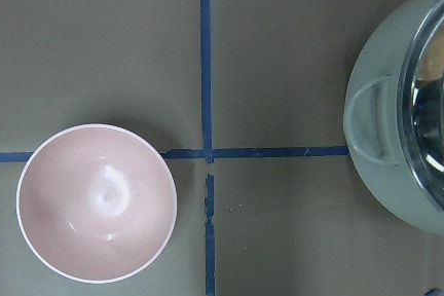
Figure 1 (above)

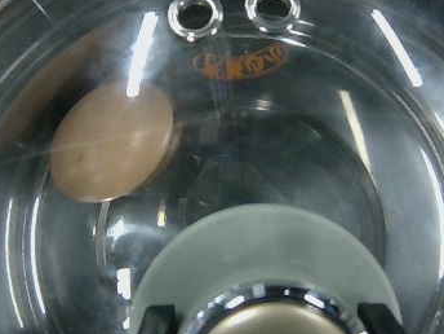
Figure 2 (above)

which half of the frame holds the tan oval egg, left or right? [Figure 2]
left
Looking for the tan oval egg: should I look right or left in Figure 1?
right
